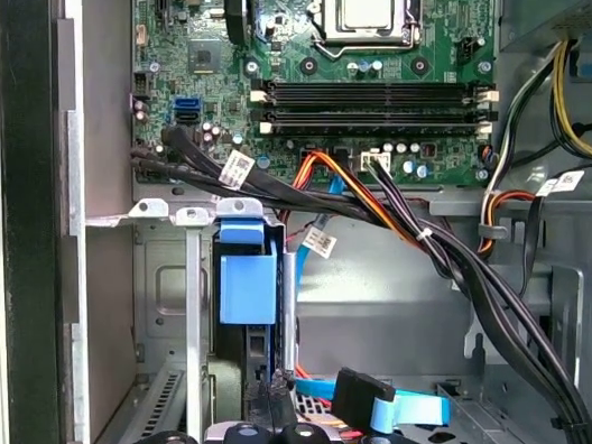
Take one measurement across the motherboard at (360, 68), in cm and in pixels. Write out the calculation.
Physical span ≈ 24.2 cm
Edge pixels: (135, 68), (492, 68)
Span in the image = 492 - 135 = 357 px
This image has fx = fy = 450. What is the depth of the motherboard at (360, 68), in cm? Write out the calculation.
Distance = focal length × physical span / span in the image = 450 × 24.2 / 357 = 30.5 cm
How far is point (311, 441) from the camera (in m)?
0.106
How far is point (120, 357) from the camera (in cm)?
27.9
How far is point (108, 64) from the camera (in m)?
0.252
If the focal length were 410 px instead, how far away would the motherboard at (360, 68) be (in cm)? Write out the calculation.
Distance = focal length × physical span / span in the image = 410 × 24.2 / 357 = 27.8 cm
